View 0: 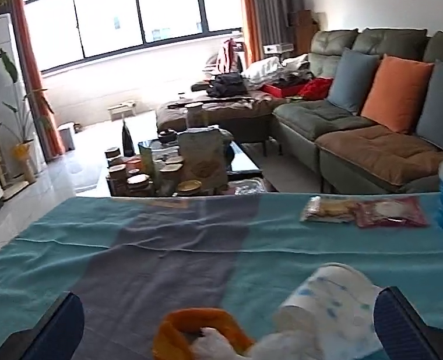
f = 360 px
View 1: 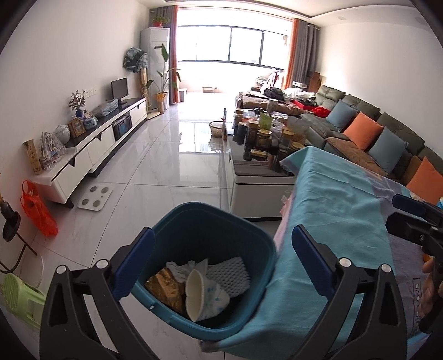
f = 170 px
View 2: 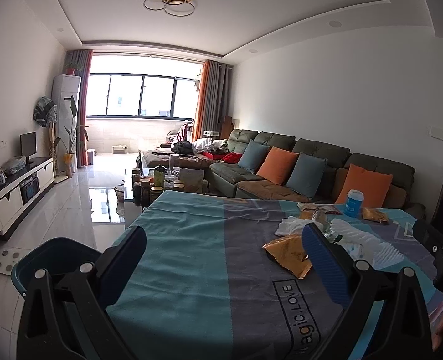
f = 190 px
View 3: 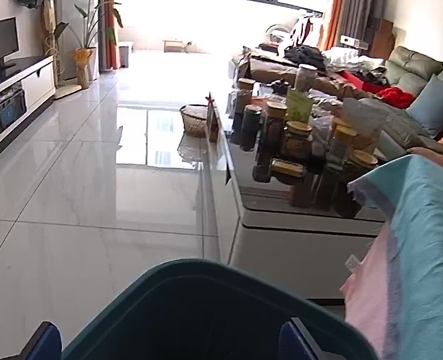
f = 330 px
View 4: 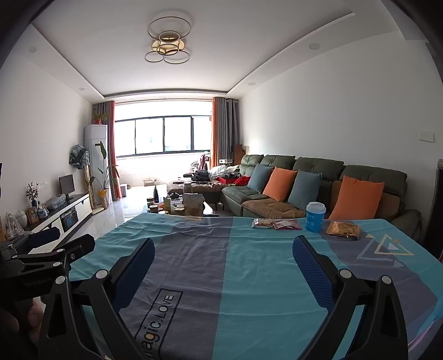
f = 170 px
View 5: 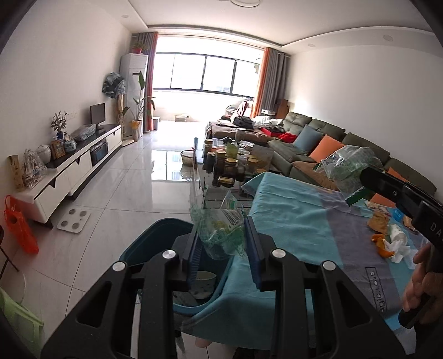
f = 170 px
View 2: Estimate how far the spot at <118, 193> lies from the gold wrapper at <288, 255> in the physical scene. 216 centimeters
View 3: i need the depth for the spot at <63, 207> 134 centimeters
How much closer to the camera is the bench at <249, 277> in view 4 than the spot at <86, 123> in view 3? 188 centimeters
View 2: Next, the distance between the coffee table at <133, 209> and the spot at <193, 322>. 110 centimeters
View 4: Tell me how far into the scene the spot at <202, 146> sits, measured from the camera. 528 centimeters
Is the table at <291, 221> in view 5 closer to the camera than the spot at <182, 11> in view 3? Yep
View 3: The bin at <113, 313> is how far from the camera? 19 centimeters
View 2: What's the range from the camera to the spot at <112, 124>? 410 centimeters
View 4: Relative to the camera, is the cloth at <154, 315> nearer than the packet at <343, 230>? Yep
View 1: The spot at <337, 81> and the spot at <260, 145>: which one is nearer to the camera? The spot at <260, 145>
